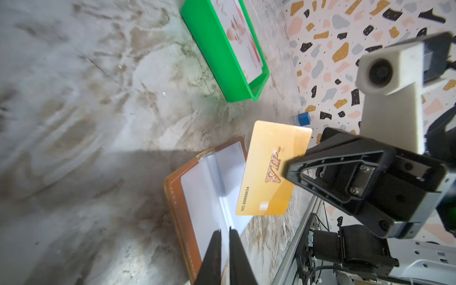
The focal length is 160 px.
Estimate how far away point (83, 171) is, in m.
0.10
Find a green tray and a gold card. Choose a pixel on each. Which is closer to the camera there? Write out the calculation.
Green tray: at (200, 17), depth ≈ 16.6 cm
Gold card: at (279, 141), depth ≈ 13.5 cm
Compare the depths: 13.5 < 16.6
Closer: gold card
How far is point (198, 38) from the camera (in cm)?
18.5
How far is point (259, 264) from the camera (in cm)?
22.8
